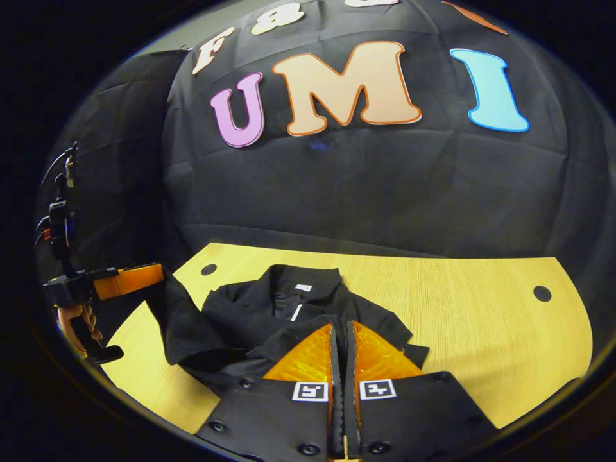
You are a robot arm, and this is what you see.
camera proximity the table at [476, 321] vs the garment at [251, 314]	the table
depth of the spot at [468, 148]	36.3 centimetres
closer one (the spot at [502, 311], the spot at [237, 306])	the spot at [502, 311]
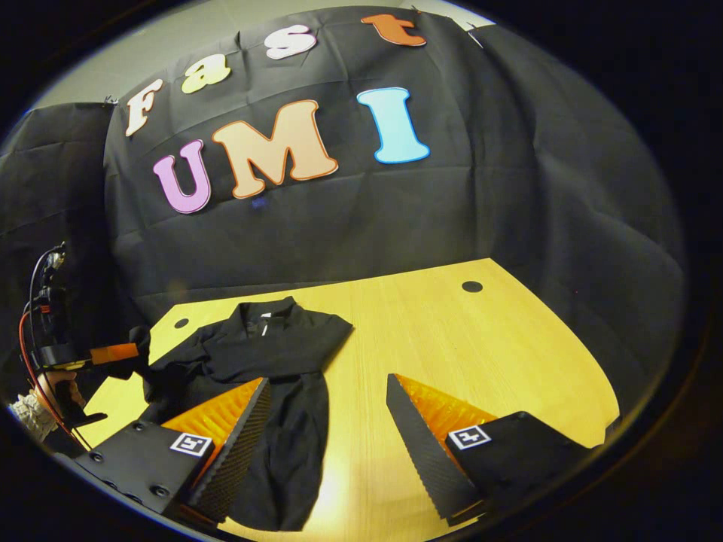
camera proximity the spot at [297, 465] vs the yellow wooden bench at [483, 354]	the spot at [297, 465]
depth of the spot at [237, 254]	82.2 centimetres
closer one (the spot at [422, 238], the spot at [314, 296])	the spot at [314, 296]
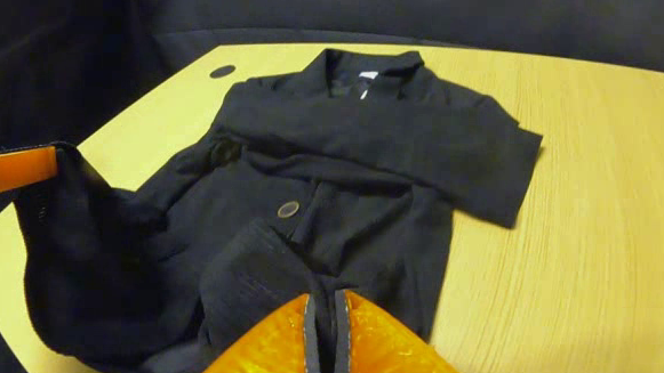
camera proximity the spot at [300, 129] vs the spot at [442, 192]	the spot at [442, 192]
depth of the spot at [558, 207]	25.9 centimetres
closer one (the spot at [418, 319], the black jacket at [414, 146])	the spot at [418, 319]
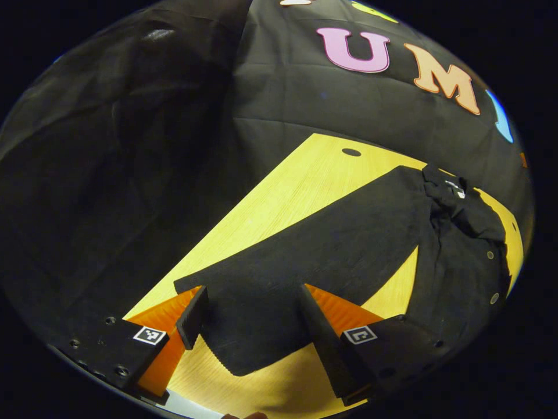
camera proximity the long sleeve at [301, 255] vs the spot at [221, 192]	the long sleeve at [301, 255]
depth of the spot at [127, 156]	28.4 centimetres
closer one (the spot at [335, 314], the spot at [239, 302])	the spot at [335, 314]
